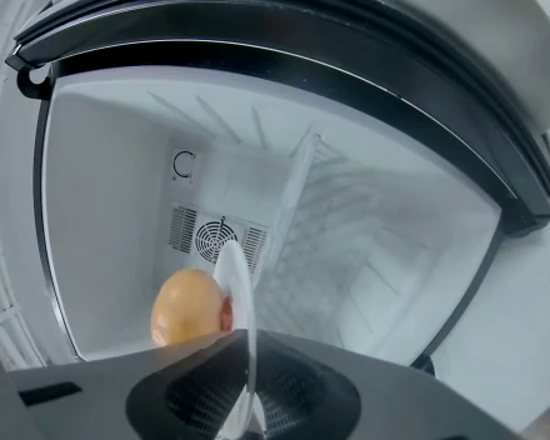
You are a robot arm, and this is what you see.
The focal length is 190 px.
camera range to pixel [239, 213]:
32.3 centimetres
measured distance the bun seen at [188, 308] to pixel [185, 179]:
24.5 centimetres
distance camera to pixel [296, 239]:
33.3 centimetres
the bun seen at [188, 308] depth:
13.0 centimetres
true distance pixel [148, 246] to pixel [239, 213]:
19.5 centimetres
